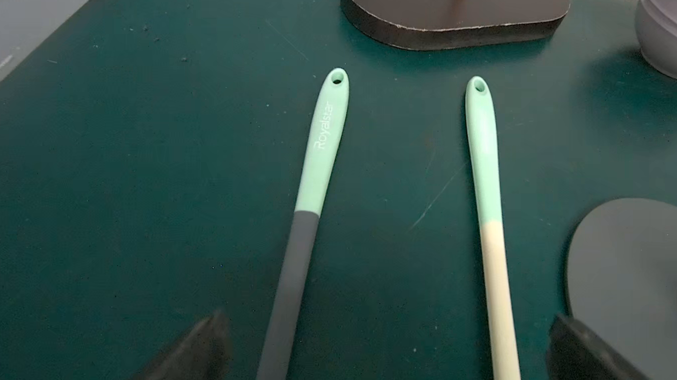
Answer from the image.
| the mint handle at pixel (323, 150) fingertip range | 11.1 centimetres |
